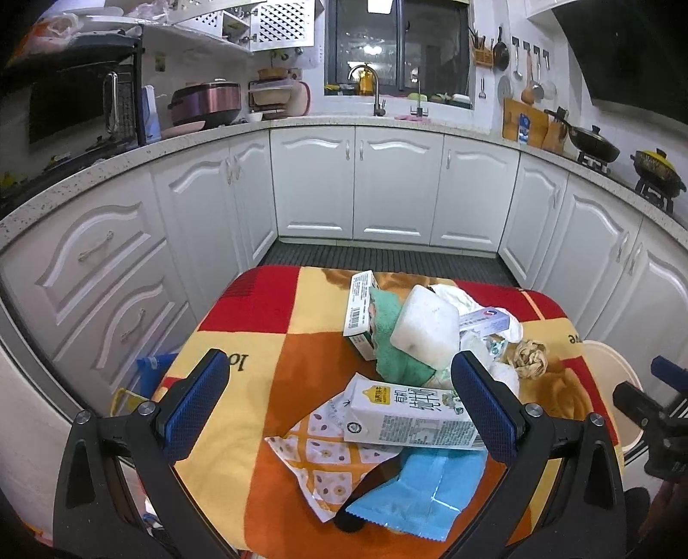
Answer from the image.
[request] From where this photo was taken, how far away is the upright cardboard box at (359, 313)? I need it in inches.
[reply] roughly 11.2 in
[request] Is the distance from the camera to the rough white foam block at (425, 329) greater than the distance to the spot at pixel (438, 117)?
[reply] no
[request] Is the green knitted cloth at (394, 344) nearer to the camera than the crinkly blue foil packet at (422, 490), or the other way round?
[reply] the crinkly blue foil packet
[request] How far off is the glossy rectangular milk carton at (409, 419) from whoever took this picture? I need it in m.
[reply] roughly 0.167 m
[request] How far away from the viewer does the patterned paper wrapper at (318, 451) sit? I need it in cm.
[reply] roughly 16.7 cm
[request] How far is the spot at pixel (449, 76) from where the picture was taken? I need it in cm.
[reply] roughly 141.0 cm
